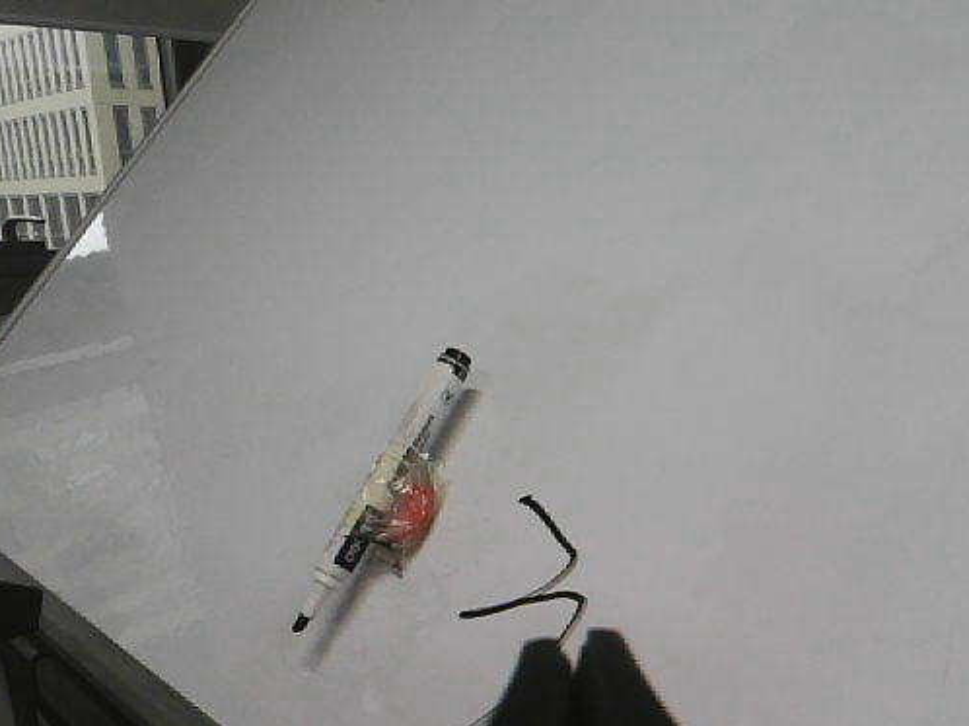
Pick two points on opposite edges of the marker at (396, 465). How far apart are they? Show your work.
Real size ≈ 14.2 cm
Endpoints: (297, 631), (463, 353)
Size in pixels = √((463 − 297)² + (631 − 353)²) = 324 px
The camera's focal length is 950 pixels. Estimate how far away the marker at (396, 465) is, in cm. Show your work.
Distance from the camera = focal length × real size ÷ size in pixels = 950 × 14.2 ÷ 324 = 41.6 cm
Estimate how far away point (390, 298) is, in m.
0.525
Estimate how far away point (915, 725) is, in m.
0.269
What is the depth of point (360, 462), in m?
0.468
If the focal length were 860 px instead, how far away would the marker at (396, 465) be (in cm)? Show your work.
Distance from the camera = focal length × real size ÷ size in pixels = 860 × 14.2 ÷ 324 = 37.7 cm
